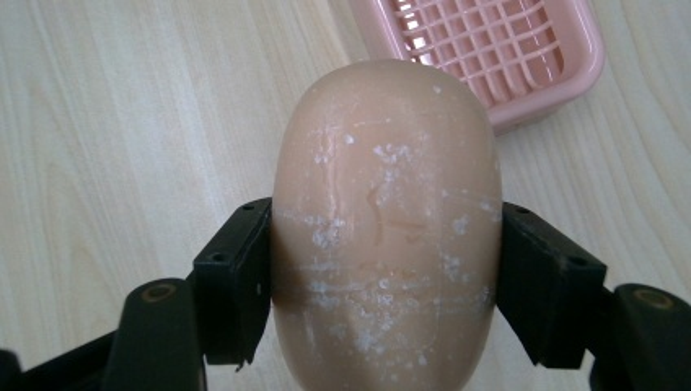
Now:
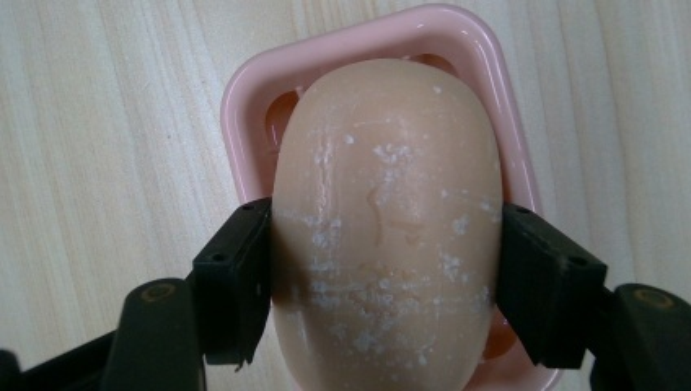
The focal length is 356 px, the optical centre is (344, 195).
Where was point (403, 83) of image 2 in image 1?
moved
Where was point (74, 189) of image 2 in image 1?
[196, 30]
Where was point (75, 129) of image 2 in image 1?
out of view
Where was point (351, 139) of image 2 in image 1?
moved
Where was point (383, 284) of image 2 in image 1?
moved
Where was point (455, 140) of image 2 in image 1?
moved
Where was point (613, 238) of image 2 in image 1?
[616, 19]
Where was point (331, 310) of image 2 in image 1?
moved
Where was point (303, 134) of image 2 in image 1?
moved
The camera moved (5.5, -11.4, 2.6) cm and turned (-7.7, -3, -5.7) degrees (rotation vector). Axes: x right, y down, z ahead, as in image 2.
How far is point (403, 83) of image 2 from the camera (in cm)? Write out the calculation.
Match in image 1: it moved, so can't triangulate
Estimated depth ~ 7.6 cm
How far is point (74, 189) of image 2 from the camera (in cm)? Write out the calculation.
Match in image 1: (196, 30)
Lens distortion: small
With the camera's turn undone = (196, 30) rotated by (7.7, 3, 5.7) degrees = (227, -43)
Parallax in y = -43 - 189 = -232 px
Pixels from centre = -43 - 195 = -238 px
Depth = (focal length * move down - pixels from centre * move ahead) / parallax = (356 * (-11.4) - (-238) * 2.6) / (-232) = (-4058.4 - (-618.8)) / (-232) = -3439.6 / (-232) = 14.8 cm
